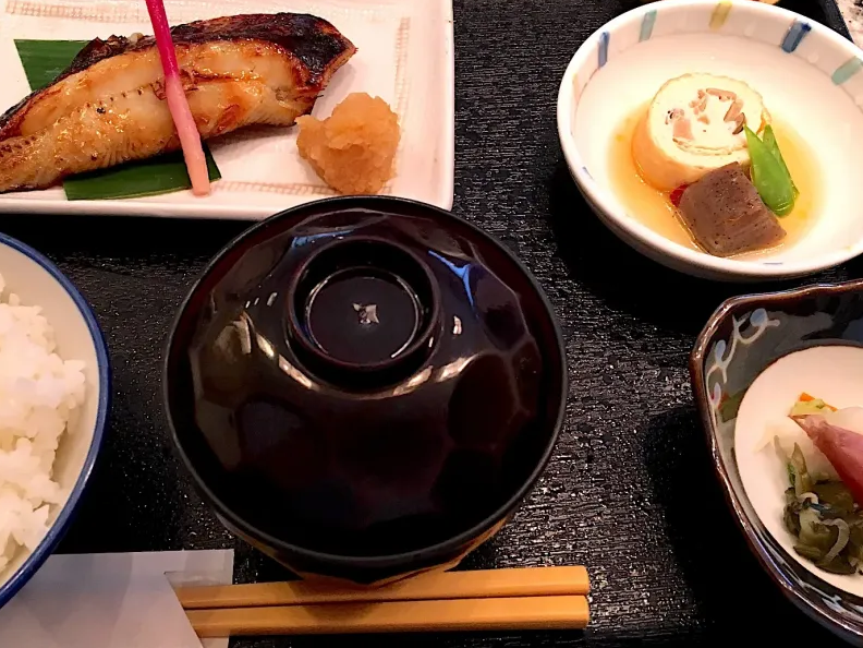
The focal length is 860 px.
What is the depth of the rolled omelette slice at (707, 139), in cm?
31.0
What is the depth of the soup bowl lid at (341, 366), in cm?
17.9
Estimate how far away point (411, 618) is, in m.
0.219
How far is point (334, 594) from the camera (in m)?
0.222
